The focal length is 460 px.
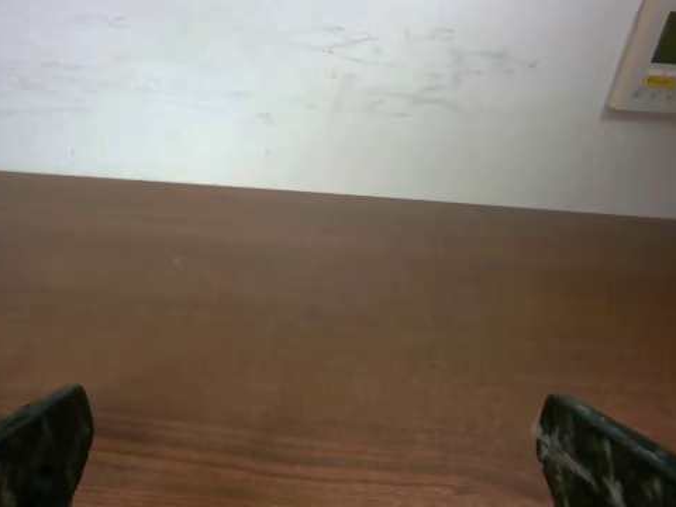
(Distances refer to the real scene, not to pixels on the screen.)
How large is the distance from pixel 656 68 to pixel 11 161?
0.825 m

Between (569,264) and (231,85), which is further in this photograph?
(231,85)

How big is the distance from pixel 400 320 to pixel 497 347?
0.082 metres

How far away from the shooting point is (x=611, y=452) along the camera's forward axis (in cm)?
7.4

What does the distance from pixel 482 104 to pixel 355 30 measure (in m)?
0.180

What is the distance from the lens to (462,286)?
0.459 metres

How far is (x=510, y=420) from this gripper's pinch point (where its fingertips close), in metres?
0.268

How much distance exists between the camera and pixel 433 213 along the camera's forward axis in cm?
60.3

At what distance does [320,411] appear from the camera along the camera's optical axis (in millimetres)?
310

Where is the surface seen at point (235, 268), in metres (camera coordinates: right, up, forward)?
(-0.102, -0.015, 0.452)

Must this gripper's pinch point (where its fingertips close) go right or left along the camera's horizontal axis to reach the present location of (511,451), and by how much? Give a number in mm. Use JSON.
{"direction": "right", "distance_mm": 116}

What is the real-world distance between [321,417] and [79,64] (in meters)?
0.519

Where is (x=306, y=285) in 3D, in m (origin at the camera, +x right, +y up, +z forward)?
(-0.031, -0.030, 0.438)

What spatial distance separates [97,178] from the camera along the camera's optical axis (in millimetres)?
620

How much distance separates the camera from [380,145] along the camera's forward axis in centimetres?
59.7

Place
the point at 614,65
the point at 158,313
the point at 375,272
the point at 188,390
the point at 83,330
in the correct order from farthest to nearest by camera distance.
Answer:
the point at 614,65 > the point at 375,272 > the point at 158,313 > the point at 83,330 > the point at 188,390

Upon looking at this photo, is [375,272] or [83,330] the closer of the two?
[83,330]

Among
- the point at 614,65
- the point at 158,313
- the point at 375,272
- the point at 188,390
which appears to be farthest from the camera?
the point at 614,65

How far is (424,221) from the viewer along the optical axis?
0.580 m

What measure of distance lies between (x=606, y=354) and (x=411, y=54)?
379 mm

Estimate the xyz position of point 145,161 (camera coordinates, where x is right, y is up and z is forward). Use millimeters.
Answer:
(-261, 125, 608)

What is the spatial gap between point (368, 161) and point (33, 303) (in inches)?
16.23

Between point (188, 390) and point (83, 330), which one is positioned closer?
point (188, 390)

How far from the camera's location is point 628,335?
0.414 meters

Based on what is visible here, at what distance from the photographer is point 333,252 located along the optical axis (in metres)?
0.496

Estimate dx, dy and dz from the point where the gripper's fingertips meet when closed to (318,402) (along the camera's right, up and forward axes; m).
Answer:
(-0.009, -0.068, 0.222)

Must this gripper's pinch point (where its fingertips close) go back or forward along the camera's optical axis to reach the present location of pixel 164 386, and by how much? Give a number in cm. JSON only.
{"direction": "forward", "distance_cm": 22.2}
